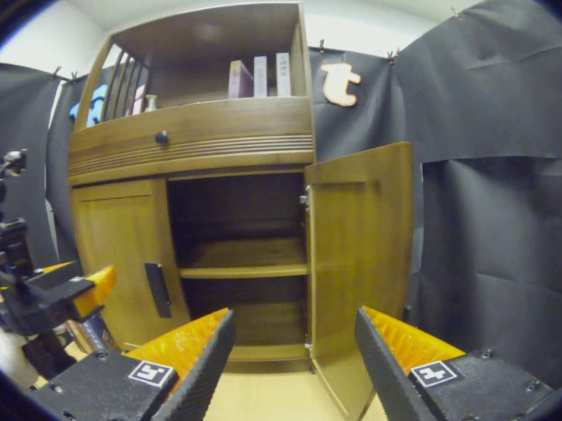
<question>The surface at (452, 95) — depth? Tell me briefly.</question>
<answer>Close to 64.6 cm.</answer>
<question>Give me the depth of the surface at (246, 270). Tell me briefly.</question>
<answer>About 46.9 cm from the camera.</answer>
<question>Tell me how far into the scene the surface at (109, 247) sits, measured from the camera. Answer in a sentence.</question>
<answer>The camera is 43.3 cm from the surface at (109, 247).</answer>
<question>distance the surface at (398, 97) and the surface at (128, 133)
Tell me briefly.</question>
<answer>About 120.9 cm apart.</answer>
<question>What's the distance between the surface at (369, 141) and the surface at (109, 247)? Tell me briefly.</question>
<answer>Close to 107.8 cm.</answer>
<question>Estimate the extra distance from the camera to the surface at (398, 97) compared with the surface at (128, 133). Tell me briefly.</question>
<answer>61.1 cm behind.</answer>
